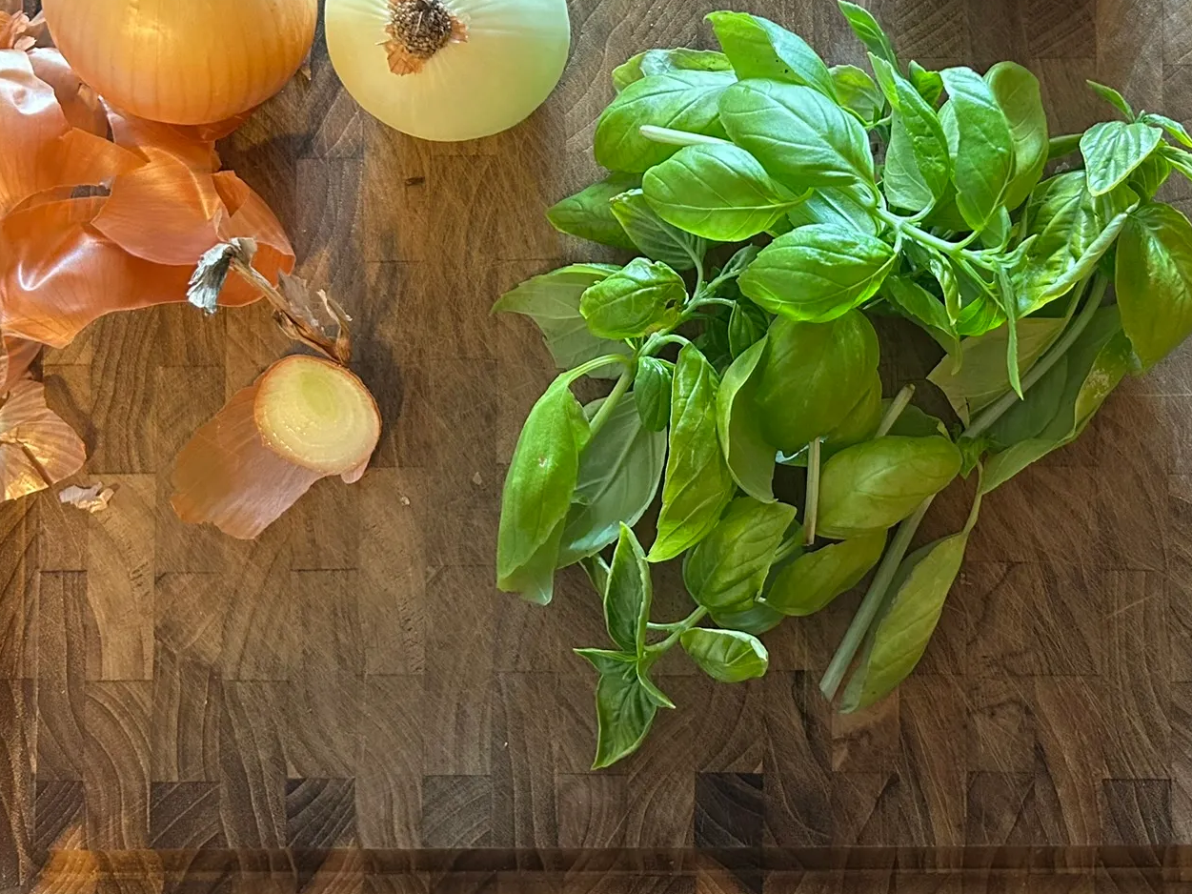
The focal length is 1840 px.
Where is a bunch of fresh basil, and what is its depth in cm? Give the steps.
Position in the image: (801, 348)
Edges: (532, 599), (1111, 90)
Size in pixels = sqrt((1111 - 532)^2 + (599 - 90)^2) = 771 px
Actual size: about 19.3 cm
Depth = focal length * actual size / size in pixels = 1840 * 19.3 / 771 = 46.1 cm
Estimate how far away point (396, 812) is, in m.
0.504
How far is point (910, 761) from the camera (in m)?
0.502
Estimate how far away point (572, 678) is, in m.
0.502
